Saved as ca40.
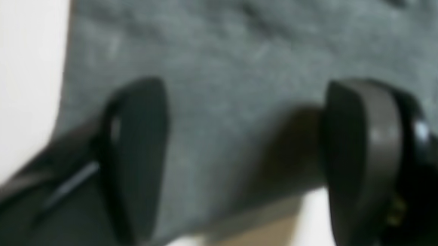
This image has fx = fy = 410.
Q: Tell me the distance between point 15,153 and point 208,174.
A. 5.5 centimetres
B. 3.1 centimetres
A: A
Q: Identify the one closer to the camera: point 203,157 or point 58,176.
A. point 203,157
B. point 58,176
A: B
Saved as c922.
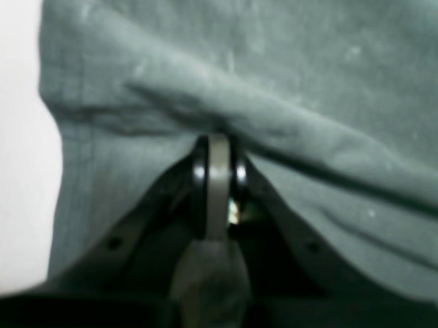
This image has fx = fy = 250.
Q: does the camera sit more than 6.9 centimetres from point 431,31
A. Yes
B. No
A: A
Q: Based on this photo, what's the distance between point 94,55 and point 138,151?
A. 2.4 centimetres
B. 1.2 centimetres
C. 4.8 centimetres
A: C
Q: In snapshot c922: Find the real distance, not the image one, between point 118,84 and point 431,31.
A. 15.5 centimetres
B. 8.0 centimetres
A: A
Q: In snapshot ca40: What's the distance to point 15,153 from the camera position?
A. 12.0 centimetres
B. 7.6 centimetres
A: A
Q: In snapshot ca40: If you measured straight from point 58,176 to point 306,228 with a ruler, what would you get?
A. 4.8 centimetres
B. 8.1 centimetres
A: B
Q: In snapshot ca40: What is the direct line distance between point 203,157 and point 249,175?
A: 1.4 centimetres
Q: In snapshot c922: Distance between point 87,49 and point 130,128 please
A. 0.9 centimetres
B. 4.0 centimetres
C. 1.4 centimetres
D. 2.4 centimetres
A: B
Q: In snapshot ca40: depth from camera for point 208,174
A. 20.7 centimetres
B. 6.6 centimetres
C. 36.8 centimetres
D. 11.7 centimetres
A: D
